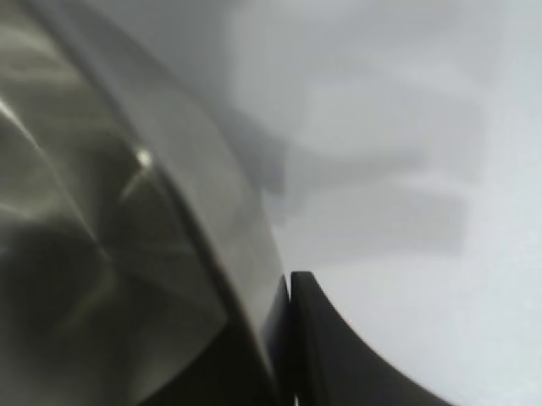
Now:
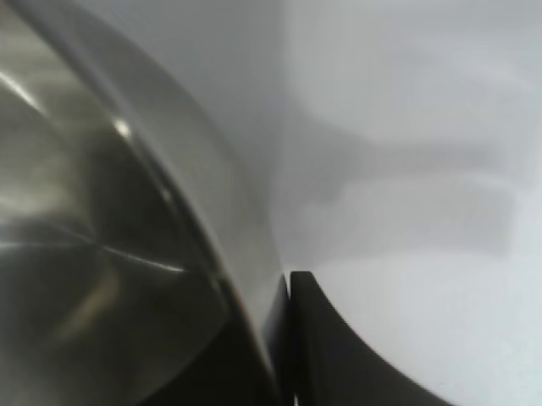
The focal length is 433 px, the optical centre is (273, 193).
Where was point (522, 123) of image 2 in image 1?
[342, 86]
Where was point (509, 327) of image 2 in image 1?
[359, 277]
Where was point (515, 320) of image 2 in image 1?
[362, 269]
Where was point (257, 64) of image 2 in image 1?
[97, 50]
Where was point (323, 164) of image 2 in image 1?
[174, 142]
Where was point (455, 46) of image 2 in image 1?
[274, 19]
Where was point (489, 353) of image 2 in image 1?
[346, 304]
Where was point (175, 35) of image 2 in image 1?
out of view
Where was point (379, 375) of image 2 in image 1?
on the gripper
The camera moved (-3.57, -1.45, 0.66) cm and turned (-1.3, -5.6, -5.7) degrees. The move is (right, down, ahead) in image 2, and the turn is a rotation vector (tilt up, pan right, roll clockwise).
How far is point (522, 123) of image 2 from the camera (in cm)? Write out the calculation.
In image 1: (342, 86)
Lens distortion: small
With the camera's turn undone = (342, 86) rotated by (1.3, 5.6, 5.7) degrees = (398, 83)
Parallax in x = 398 - 522 = -124 px
Pixels from centre = 398 - 273 = 125 px
Depth = (focal length × move right - pixels from centre × move ahead) / parallax = (433 × (-3.57) - 125 × 0.66) / (-124) = (-1545.81 - 82.5) / (-124) = -1628.31 / (-124) = 13.1 cm
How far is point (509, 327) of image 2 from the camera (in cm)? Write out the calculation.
In image 1: (359, 277)
Lens distortion: small
With the camera's turn undone = (359, 277) rotated by (1.3, 5.6, 5.7) degrees = (395, 279)
Parallax in x = 395 - 509 = -114 px
Pixels from centre = 395 - 273 = 122 px
Depth = (focal length × move right - pixels from centre × move ahead) / parallax = (433 × (-3.57) - 122 × 0.66) / (-114) = (-1545.81 - 80.52) / (-114) = -1626.33 / (-114) = 14.3 cm
